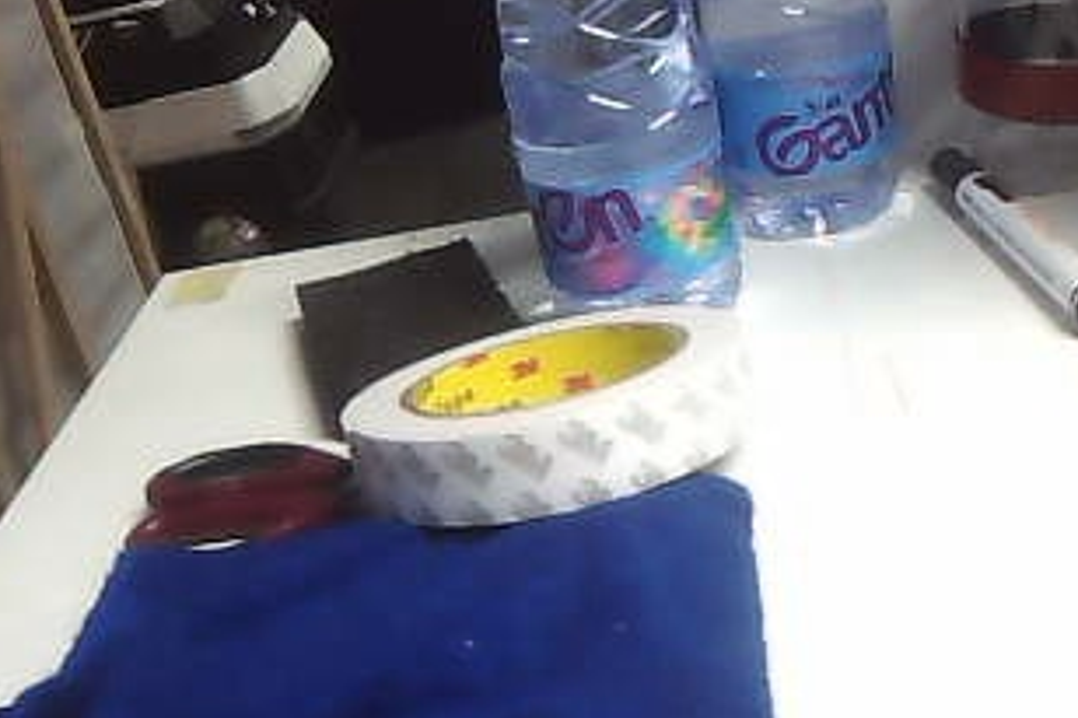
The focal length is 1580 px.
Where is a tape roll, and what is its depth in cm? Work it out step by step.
Position in the image: (565, 415)
Edge pixels: (353, 468), (744, 370)
Apparent span = sqrt((744 - 353)^2 + (468 - 370)^2) = 403 px
True span: about 11.3 cm
Distance from the camera = focal length * true span / apparent span = 1580 * 11.3 / 403 = 44.3 cm
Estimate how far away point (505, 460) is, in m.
0.42
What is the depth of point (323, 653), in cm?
39.3
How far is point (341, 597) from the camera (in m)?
0.41
